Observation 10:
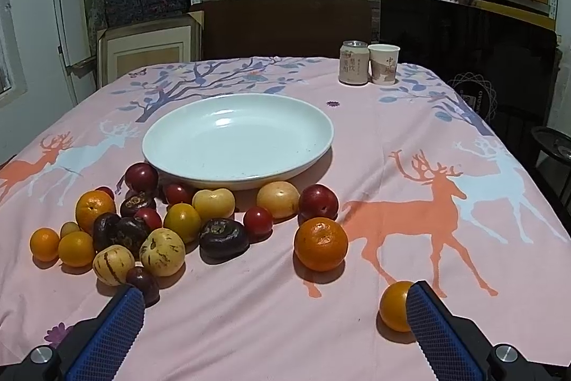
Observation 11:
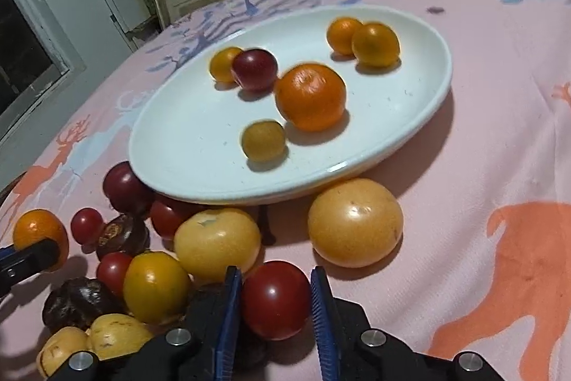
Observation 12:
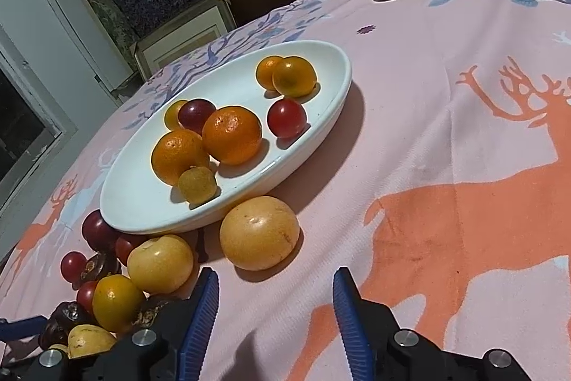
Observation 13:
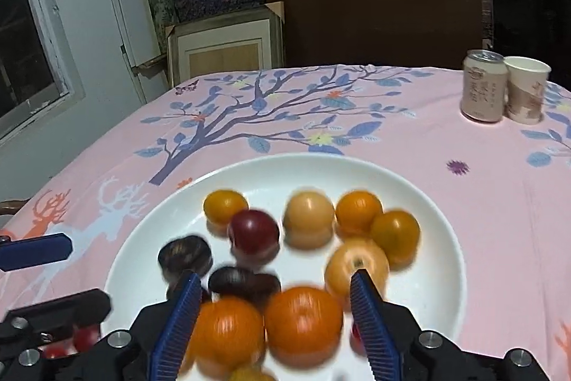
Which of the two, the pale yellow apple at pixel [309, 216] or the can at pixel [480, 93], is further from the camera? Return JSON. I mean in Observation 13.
{"value": "can"}
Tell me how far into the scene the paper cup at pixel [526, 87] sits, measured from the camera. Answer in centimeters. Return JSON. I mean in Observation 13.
{"value_cm": 32.2}
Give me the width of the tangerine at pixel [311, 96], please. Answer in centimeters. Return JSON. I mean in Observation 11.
{"value_cm": 4.4}
